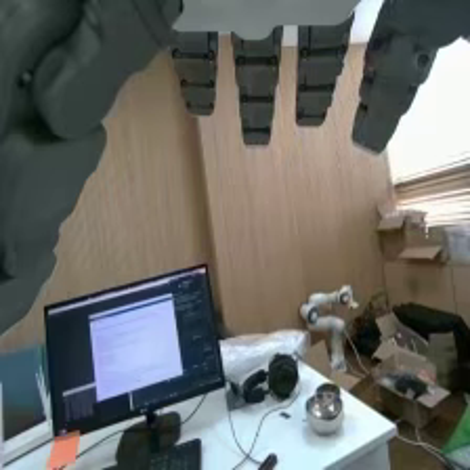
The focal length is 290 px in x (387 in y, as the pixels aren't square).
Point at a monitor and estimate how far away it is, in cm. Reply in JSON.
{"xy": [122, 353], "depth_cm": 93.5}
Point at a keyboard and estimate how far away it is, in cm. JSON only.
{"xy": [187, 454], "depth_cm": 82.0}
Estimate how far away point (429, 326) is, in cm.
215.2
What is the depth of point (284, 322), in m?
2.676
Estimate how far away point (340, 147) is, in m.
3.191
